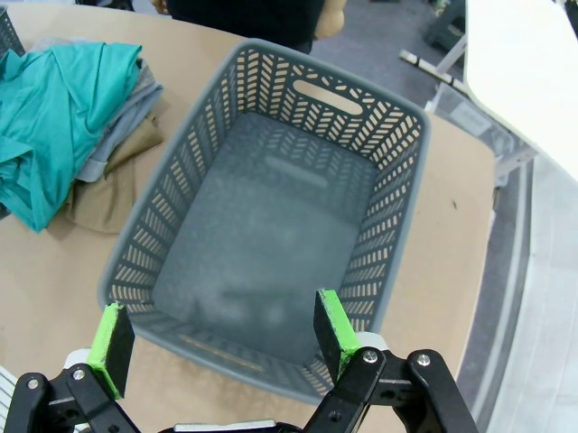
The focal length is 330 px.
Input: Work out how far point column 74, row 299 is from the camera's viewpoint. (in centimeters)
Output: Around 34.1 cm.
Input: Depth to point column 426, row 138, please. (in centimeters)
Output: The camera is 32.0 cm from point column 426, row 138.
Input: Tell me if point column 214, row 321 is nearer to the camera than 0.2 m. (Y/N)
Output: N
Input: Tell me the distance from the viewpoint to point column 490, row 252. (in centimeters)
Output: Its depth is about 143.3 cm.
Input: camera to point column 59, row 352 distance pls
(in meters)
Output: Approximately 0.320 m.
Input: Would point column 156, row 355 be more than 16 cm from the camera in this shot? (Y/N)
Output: Y
